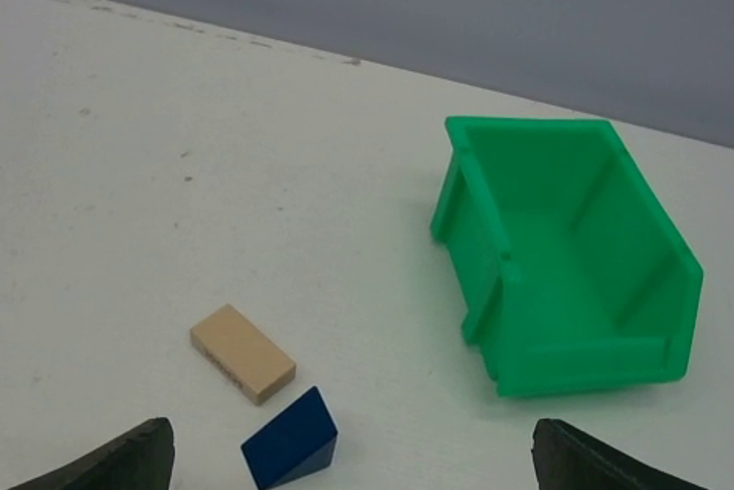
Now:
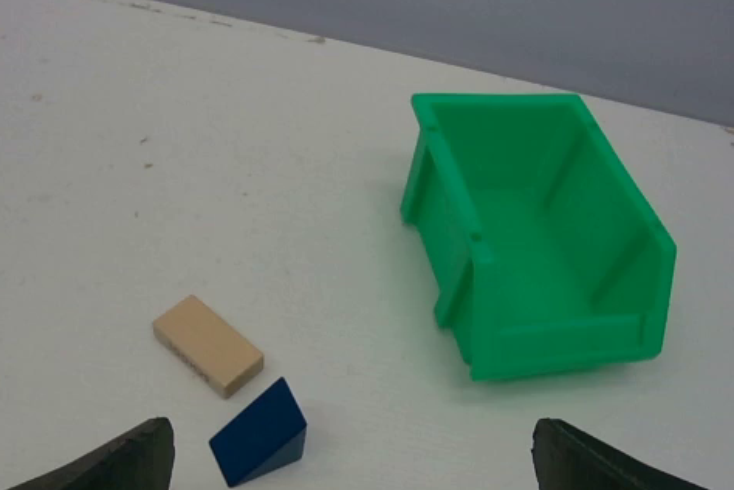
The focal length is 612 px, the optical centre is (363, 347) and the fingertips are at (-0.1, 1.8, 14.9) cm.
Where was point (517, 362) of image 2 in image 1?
[544, 379]
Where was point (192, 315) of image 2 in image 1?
[228, 323]
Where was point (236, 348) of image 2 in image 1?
[269, 356]
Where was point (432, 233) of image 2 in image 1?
[462, 251]
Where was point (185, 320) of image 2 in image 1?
[220, 328]
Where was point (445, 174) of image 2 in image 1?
[476, 194]
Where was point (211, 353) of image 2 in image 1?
[245, 361]
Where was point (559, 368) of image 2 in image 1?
[584, 386]
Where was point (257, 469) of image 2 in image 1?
[287, 474]
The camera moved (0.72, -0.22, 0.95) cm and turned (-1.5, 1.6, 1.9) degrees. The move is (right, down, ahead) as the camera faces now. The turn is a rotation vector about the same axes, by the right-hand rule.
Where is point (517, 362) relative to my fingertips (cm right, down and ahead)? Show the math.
Same point in image 1: (544, 379)
Lens distortion: small
Corrected for the turn = (544, 379) rotated by (1.5, -1.6, -1.9) degrees = (526, 357)
Shift in x = 526 - 517 = 9 px, too small to triangulate
Depth by eye ≈ 33.3 cm
Right of the camera = (x - centre x) · depth / focal length = (517 - 363) · 33.3 / 612 = 8.4 cm
Down from the camera = (y - centre y) · depth / focal length = (362 - 347) · 33.3 / 612 = 0.8 cm
Offset = (right, down, depth) - fingertips = (8.4, 0.8, 33.3) - (-0.1, 1.8, 14.9) = (8.5, -1.0, 18.4) cm
Would closing now pinch that exact spot? no
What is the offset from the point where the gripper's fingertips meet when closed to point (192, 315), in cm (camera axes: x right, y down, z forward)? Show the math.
Same point in image 1: (228, 323)
Lens distortion: small
Corrected for the turn = (228, 323) rotated by (1.5, -1.6, -1.9) degrees = (209, 312)
Shift in x = 209 - 192 = 17 px
Pixels from centre = 209 - 363 = -154 px
Depth = (focal length · move right - pixels from centre · move ahead) / shift = (612 · 0.72 - (-154) · 0.95) / 17 = (440.64 - (-146.3)) / 17 = 586.94 / 17 = 34.5 cm
Right of the camera = (x - centre x) · depth / focal length = (192 - 363) · 34.5 / 612 = -9.6 cm
Down from the camera = (y - centre y) · depth / focal length = (315 - 347) · 34.5 / 612 = -1.8 cm
Offset = (right, down, depth) - fingertips = (-9.6, -1.8, 34.5) - (-0.1, 1.8, 14.9) = (-9.5, -3.6, 19.6) cm
Would closing now pinch that exact spot? no
